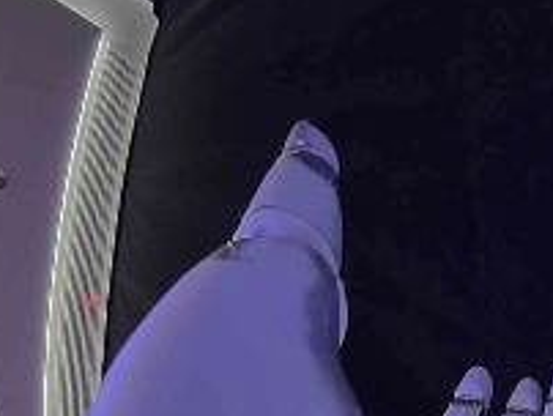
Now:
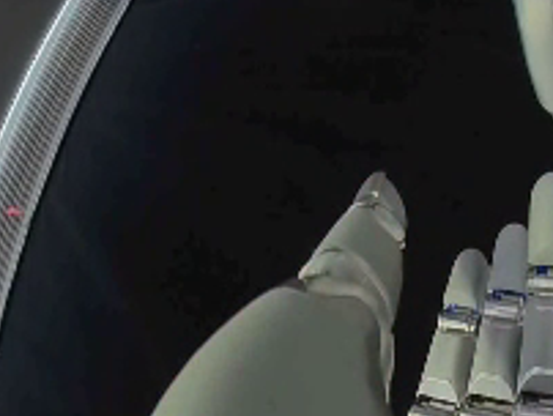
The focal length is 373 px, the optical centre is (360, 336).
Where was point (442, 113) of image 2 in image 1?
[496, 52]
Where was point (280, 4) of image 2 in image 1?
[295, 4]
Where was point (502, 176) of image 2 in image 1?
out of view
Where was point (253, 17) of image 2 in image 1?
[271, 29]
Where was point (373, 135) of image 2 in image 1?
[430, 101]
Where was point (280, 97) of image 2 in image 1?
[322, 97]
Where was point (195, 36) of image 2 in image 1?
[220, 71]
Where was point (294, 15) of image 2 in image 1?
[312, 9]
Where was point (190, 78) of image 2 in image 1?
[226, 113]
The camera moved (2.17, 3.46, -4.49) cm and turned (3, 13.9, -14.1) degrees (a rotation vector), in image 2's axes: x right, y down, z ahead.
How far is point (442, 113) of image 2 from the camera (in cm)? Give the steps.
Same point in image 1: (496, 52)
Lens distortion: too large to triangulate
Estimated depth ≈ 65.9 cm
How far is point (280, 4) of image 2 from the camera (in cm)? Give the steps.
Same point in image 1: (295, 4)
Lens distortion: too large to triangulate
Estimated depth ≈ 81.6 cm
